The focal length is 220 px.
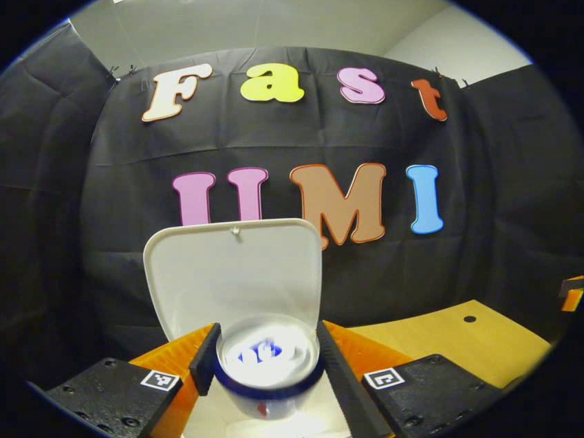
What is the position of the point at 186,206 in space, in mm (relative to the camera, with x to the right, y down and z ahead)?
(-326, -44, 614)

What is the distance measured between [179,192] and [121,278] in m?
0.42

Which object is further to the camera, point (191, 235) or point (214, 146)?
point (214, 146)

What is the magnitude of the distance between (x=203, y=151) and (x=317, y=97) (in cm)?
44.5

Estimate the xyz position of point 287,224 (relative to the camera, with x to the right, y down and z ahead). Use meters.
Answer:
(-0.004, 0.006, 0.217)

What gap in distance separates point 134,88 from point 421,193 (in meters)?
1.23

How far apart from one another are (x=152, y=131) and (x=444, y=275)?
128.3cm

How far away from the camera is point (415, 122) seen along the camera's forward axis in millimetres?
668

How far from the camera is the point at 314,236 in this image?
0.23m

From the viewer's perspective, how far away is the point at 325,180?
0.66m

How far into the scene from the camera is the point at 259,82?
0.63 metres

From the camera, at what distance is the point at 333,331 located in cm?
13.3

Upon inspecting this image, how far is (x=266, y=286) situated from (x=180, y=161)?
582 mm

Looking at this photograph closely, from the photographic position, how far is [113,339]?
1.800 feet

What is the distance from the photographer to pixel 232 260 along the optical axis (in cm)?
20.1

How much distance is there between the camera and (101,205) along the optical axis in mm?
543

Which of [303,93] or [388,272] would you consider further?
[388,272]

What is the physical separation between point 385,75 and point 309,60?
32.1 centimetres

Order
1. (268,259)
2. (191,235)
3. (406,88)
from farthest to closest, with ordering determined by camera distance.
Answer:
(406,88) > (268,259) > (191,235)

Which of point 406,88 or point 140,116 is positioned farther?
point 406,88

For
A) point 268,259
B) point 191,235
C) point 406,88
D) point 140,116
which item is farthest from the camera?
point 406,88

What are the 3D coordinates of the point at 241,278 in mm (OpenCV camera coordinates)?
(-50, 68, 206)

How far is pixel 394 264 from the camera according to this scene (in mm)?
733
